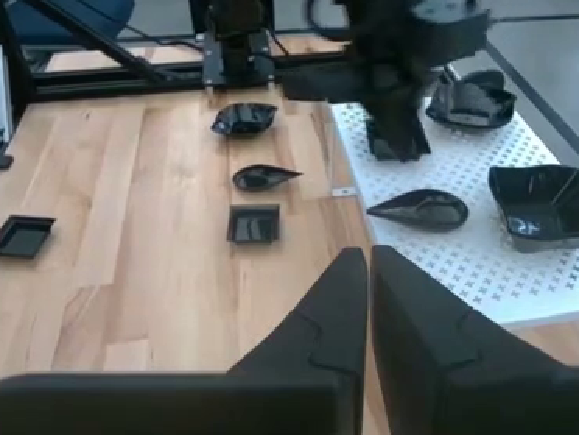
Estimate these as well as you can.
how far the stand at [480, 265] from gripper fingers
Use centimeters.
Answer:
33.9 cm
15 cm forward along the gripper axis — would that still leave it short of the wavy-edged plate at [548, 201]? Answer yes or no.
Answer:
yes
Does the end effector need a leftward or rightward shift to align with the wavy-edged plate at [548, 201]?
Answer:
right
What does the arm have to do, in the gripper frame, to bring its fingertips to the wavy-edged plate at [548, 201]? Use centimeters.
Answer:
18.8 cm right, 11.7 cm down, 31.2 cm forward
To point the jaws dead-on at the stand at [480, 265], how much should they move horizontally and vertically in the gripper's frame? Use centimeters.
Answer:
12.1 cm right, 15.9 cm down
